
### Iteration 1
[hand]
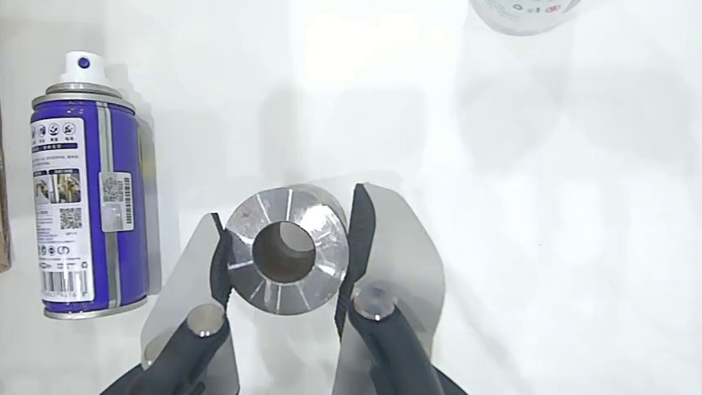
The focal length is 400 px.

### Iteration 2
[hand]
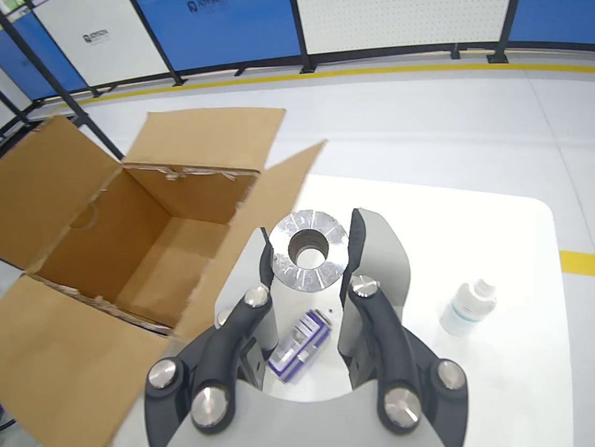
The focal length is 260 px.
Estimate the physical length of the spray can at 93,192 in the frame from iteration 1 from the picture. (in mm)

approx. 117 mm

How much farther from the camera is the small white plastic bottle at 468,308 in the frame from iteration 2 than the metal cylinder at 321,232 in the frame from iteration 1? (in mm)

167 mm

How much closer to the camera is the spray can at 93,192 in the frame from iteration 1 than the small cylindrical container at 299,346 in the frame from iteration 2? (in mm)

161 mm

